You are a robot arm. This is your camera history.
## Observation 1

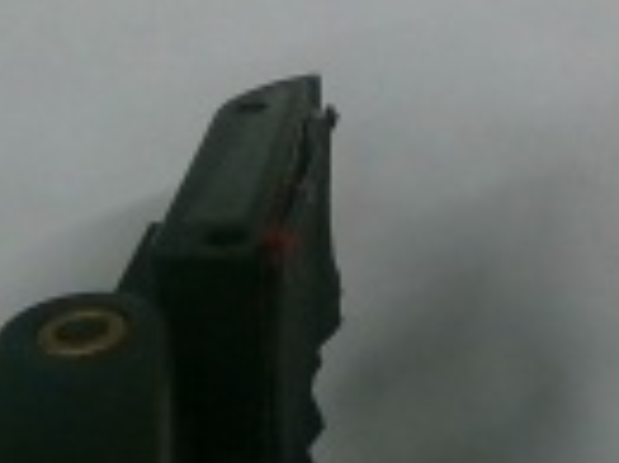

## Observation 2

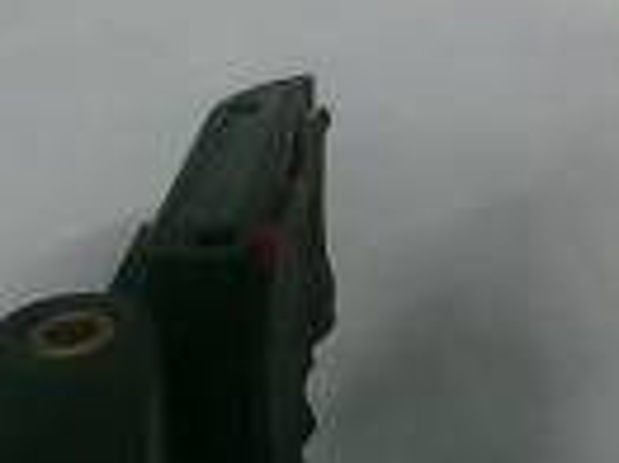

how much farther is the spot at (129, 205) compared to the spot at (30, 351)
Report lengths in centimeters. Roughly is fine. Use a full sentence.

The additional distance from the camera to the spot at (129, 205), beyond the spot at (30, 351), is 6 cm.

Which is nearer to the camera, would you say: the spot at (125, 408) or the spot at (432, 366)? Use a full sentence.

For the spot at (125, 408) versus the spot at (432, 366), closer to the camera is the spot at (125, 408).

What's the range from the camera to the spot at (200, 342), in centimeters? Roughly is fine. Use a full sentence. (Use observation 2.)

The spot at (200, 342) lies at roughly 8 cm from the camera.

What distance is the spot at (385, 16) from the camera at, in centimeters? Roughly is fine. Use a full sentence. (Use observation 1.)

In camera coordinates, the spot at (385, 16) has a depth of 15 cm.

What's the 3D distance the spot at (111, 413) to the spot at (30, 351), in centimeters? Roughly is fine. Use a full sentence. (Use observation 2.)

The distance of the spot at (111, 413) from the spot at (30, 351) is about 1 cm.

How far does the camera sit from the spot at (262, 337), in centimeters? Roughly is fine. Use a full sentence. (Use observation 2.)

From the lens, the spot at (262, 337) is about 8 cm away.

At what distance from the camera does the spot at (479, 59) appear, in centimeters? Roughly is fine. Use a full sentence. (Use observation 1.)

The spot at (479, 59) appears at a camera distance of 14 cm.

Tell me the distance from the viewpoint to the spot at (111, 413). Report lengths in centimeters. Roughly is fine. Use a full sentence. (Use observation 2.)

The spot at (111, 413) has a depth from the camera of 7 cm.

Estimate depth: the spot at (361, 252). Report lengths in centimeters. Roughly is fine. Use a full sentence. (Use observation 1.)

Looking through the camera, the spot at (361, 252) is about 13 cm away.

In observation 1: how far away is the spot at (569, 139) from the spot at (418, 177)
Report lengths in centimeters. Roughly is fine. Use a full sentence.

The direct distance between the spot at (418, 177) and the spot at (569, 139) works out to 2 cm.

